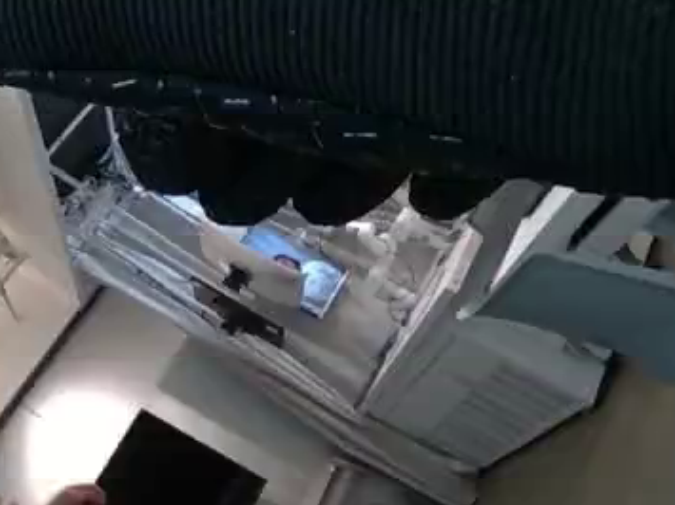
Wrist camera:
- Is the spot at (419,46) more distant from the camera than 4 cm?
- Yes
- What distance separates the spot at (569,8) from the camera?
- 7.2 cm
- How far off is the spot at (0,46) from the spot at (312,61)?
- 3.8 cm
- The spot at (0,46) — depth?
- 8.7 cm
- quick q: the spot at (464,107) under 6 cm from the cam?
- No
